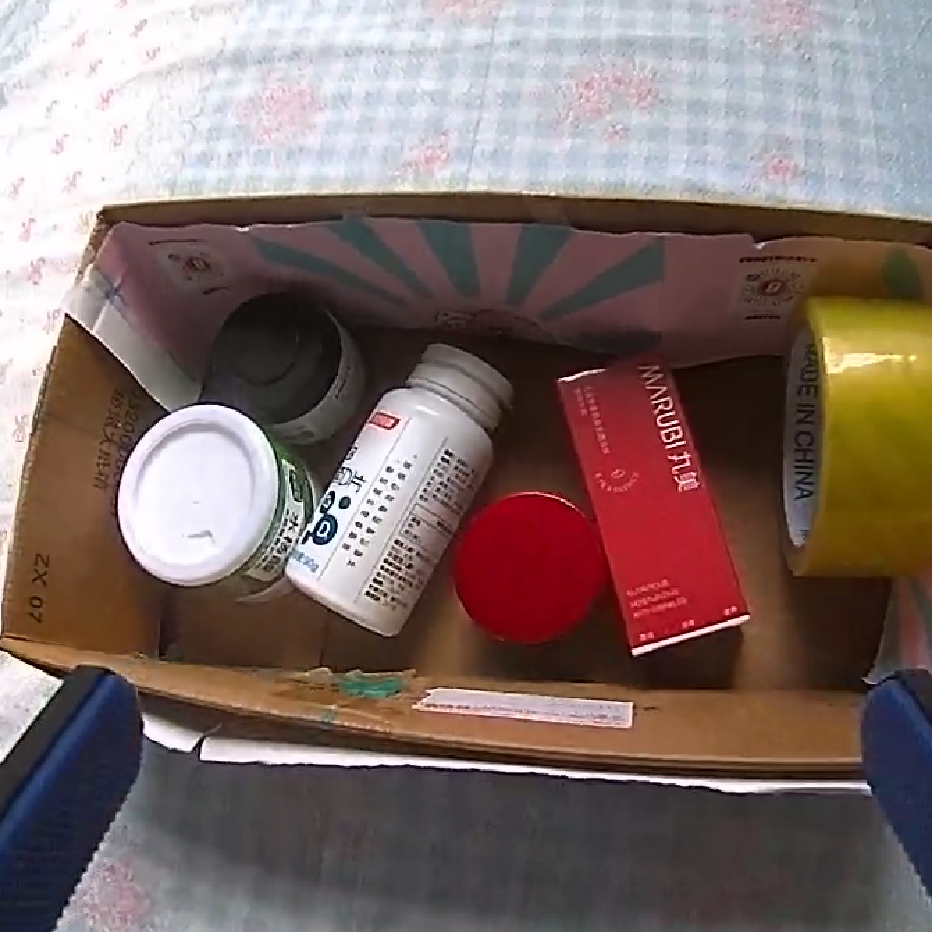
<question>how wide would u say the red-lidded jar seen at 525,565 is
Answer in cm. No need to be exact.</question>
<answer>Around 5cm, I'd say.</answer>
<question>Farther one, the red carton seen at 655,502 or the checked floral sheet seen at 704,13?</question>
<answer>The checked floral sheet is farther.</answer>
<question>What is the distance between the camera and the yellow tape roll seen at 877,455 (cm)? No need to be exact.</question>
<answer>Its depth is about 23cm.</answer>
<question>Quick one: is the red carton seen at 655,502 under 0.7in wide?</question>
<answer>no</answer>
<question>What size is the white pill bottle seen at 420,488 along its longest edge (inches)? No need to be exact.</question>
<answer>4in end to end.</answer>
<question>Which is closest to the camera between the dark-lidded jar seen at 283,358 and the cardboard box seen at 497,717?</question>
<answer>That's the cardboard box.</answer>
